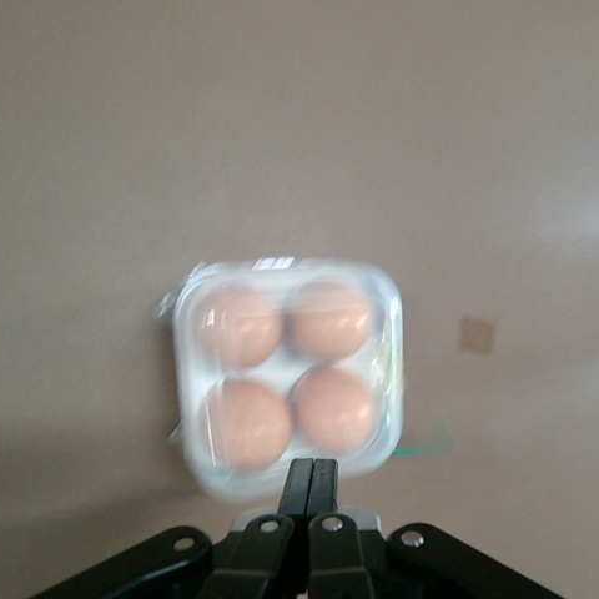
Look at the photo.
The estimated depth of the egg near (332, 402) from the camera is 24.1 cm.
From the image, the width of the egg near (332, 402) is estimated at 4.0 cm.
